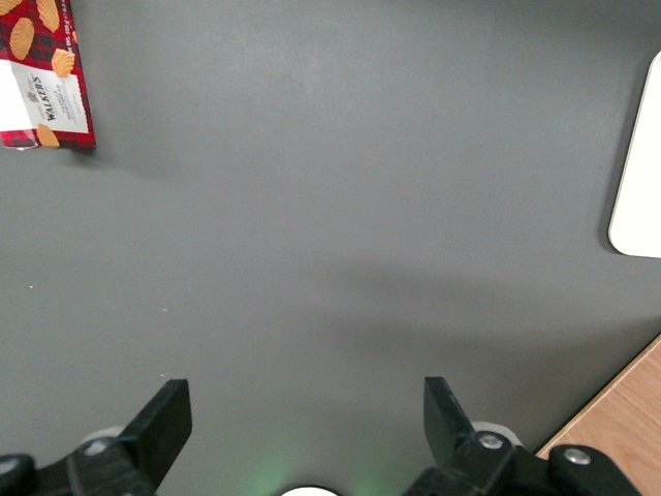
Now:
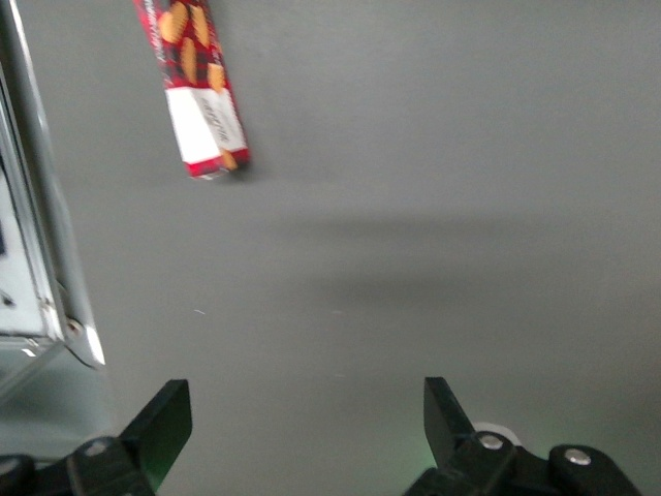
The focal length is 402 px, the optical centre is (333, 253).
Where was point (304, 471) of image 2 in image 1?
hidden
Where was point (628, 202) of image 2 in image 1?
[439, 251]
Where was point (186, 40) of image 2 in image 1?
[24, 20]
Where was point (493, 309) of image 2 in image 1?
[311, 334]
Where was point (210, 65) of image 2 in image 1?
[59, 50]
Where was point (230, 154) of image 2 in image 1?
[53, 133]
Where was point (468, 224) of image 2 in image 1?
[292, 246]
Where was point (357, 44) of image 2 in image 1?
[203, 60]
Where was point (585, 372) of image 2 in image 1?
[397, 413]
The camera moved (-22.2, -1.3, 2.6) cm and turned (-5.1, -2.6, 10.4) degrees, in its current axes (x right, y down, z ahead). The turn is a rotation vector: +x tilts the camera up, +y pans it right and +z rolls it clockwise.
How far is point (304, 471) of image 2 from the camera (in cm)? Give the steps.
Same point in image 1: hidden, so can't triangulate
Depth ≈ 71.5 cm
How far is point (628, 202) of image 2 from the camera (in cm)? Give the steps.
Same point in image 1: (439, 251)
Lens distortion: small
With the camera's turn undone = (439, 251) rotated by (5.1, 2.6, -10.4) degrees = (454, 194)
Disparity in x = 454 - 628 = -174 px
Pixels from centre = 454 - 333 = 121 px
Depth = (focal length * move right - pixels from centre * move ahead) / disparity = (402 * (-22.2) - 121 * 2.6) / (-174) = (-8924.4 - 314.6) / (-174) = -9239 / (-174) = 53.1 cm
